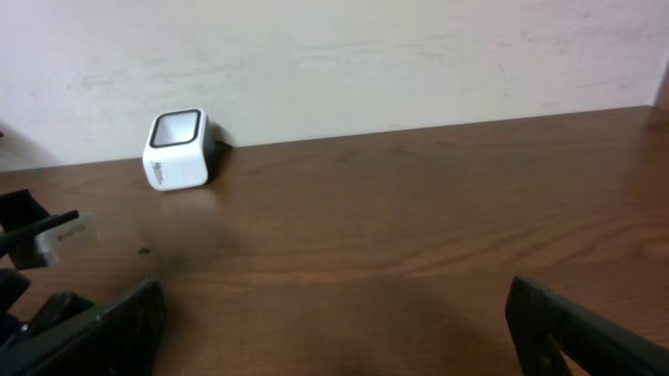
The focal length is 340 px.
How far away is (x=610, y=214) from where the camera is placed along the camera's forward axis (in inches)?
14.13

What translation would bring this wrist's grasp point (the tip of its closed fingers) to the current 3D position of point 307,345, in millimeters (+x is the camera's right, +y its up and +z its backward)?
(-18, -91, -173)

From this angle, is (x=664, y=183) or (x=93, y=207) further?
(x=93, y=207)

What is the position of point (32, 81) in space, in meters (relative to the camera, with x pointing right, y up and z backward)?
(-0.494, 0.173, -0.556)

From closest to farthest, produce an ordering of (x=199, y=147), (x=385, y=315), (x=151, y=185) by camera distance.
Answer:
(x=385, y=315) → (x=199, y=147) → (x=151, y=185)

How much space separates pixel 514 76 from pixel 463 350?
18.43 inches

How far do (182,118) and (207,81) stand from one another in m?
0.08

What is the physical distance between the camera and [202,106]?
22.73 inches

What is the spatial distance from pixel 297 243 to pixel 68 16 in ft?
1.63

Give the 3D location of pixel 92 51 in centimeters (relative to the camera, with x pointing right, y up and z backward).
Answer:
(-37.7, 21.3, -53.0)

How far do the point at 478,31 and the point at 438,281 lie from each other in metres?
0.40

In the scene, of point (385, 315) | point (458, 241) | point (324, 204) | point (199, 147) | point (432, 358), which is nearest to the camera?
point (432, 358)

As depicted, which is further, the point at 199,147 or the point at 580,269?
the point at 199,147

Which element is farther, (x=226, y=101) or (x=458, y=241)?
(x=226, y=101)

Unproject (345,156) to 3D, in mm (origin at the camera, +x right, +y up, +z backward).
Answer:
(23, 49, -549)

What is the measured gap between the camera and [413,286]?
30.7 cm

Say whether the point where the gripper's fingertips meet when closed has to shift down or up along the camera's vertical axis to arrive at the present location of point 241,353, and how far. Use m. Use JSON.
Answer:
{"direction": "down", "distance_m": 0.098}

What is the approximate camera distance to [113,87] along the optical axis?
56.1 cm

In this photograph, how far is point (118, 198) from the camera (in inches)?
20.07

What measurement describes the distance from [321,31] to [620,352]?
528mm

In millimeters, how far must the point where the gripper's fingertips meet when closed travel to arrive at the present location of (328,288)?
229

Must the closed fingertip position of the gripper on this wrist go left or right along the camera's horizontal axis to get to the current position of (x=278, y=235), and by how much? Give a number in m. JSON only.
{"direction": "left", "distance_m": 0.061}

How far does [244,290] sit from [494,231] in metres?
0.26

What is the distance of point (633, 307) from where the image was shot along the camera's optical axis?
26.5 cm

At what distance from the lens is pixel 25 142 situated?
0.62m

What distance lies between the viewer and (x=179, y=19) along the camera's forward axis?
1.656ft

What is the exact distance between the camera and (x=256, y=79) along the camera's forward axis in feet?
1.81
